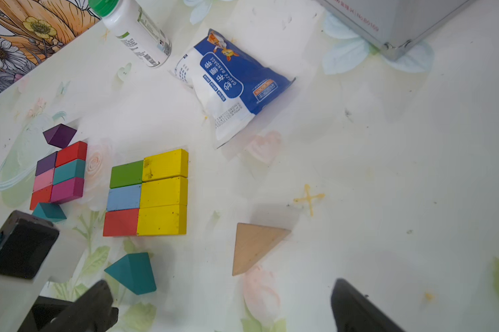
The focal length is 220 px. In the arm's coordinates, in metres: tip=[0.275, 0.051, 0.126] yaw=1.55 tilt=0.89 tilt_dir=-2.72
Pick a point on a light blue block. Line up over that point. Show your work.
Light blue block: pixel (123, 196)
Spot straight below the gripper: (285, 263)
Gap right in the picture ≈ -0.201 m
Gap up in the picture ≈ 0.067 m
Picture right, in the arm's axes = (cos(yaw), sin(yaw)) = (cos(1.55), sin(1.55)) = (0.021, 1.000)
Picture up, in the arm's axes = (-sin(yaw), cos(yaw)) = (-1.000, 0.021)
Move = gap right × picture right + gap up × picture up = -0.201 × (0.021, 1.000) + 0.067 × (-1.000, 0.021) = (-0.071, -0.200) m
Goal = tip + move = (0.275, 0.051) + (-0.071, -0.200) = (0.204, -0.149) m
Distance to move = √((-0.071)² + (-0.200)²) = 0.212 m
Already lined up (within 0.02 m)? 0.212 ≥ 0.02, so no
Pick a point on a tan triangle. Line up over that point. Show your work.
Tan triangle: pixel (256, 239)
Spot straight below the gripper: (285, 263)
Gap right in the picture ≈ -0.016 m
Gap up in the picture ≈ 0.019 m
Picture right, in the arm's axes = (cos(yaw), sin(yaw)) = (cos(1.55), sin(1.55)) = (0.021, 1.000)
Picture up, in the arm's axes = (-sin(yaw), cos(yaw)) = (-1.000, 0.021)
Move = gap right × picture right + gap up × picture up = -0.016 × (0.021, 1.000) + 0.019 × (-1.000, 0.021) = (-0.019, -0.016) m
Goal = tip + move = (0.275, 0.051) + (-0.019, -0.016) = (0.256, 0.035) m
Distance to move = √((-0.019)² + (-0.016)²) = 0.025 m
Already lined up (within 0.02 m)? 0.025 ≥ 0.02, so no
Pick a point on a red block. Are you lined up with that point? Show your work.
Red block: pixel (120, 221)
Spot straight below the gripper: (285, 263)
Gap right in the picture ≈ -0.200 m
Gap up in the picture ≈ 0.038 m
Picture right, in the arm's axes = (cos(yaw), sin(yaw)) = (cos(1.55), sin(1.55)) = (0.021, 1.000)
Picture up, in the arm's axes = (-sin(yaw), cos(yaw)) = (-1.000, 0.021)
Move = gap right × picture right + gap up × picture up = -0.200 × (0.021, 1.000) + 0.038 × (-1.000, 0.021) = (-0.042, -0.199) m
Goal = tip + move = (0.275, 0.051) + (-0.042, -0.199) = (0.233, -0.148) m
Distance to move = √((-0.042)² + (-0.199)²) = 0.203 m
Lined up (within 0.02 m)? 0.203 ≥ 0.02, so no
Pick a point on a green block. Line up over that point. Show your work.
Green block: pixel (124, 174)
Spot straight below the gripper: (285, 263)
Gap right in the picture ≈ -0.203 m
Gap up in the picture ≈ 0.096 m
Picture right, in the arm's axes = (cos(yaw), sin(yaw)) = (cos(1.55), sin(1.55)) = (0.021, 1.000)
Picture up, in the arm's axes = (-sin(yaw), cos(yaw)) = (-1.000, 0.021)
Move = gap right × picture right + gap up × picture up = -0.203 × (0.021, 1.000) + 0.096 × (-1.000, 0.021) = (-0.100, -0.201) m
Goal = tip + move = (0.275, 0.051) + (-0.100, -0.201) = (0.175, -0.150) m
Distance to move = √((-0.100)² + (-0.201)²) = 0.225 m
Already lined up (within 0.02 m)? 0.225 ≥ 0.02, so no
